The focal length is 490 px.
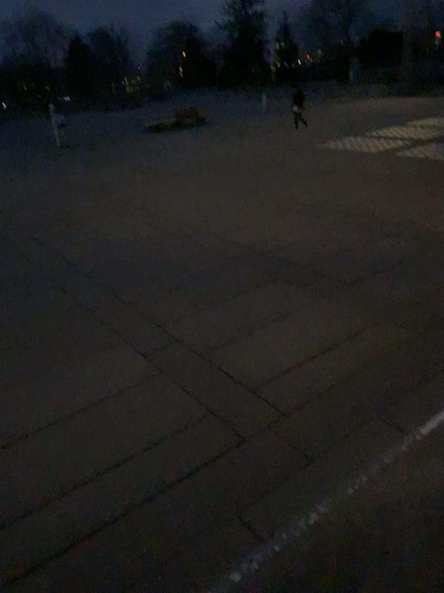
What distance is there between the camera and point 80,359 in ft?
15.3

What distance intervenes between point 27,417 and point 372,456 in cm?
264

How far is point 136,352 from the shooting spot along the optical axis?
4680 millimetres

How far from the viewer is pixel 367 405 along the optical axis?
3732 millimetres

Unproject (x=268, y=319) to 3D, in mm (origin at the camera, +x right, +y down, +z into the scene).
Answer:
(474, 297, 4941)

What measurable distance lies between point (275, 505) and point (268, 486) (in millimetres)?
160

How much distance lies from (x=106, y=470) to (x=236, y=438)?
923 millimetres

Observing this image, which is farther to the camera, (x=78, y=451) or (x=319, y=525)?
(x=78, y=451)

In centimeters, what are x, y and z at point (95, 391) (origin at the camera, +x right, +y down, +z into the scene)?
(-107, 86, 418)

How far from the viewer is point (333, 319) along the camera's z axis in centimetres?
491

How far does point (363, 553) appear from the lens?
7.66ft

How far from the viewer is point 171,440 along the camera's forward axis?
3.57 m

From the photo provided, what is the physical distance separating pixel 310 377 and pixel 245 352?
69 cm

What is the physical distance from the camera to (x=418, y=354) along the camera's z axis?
4.32 metres

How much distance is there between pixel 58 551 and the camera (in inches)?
109

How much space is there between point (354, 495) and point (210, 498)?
0.87 m

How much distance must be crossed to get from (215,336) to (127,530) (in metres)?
2.19

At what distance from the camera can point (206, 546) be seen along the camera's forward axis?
2.73 m

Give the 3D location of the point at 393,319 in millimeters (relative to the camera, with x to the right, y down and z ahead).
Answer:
(1715, 295, 4906)
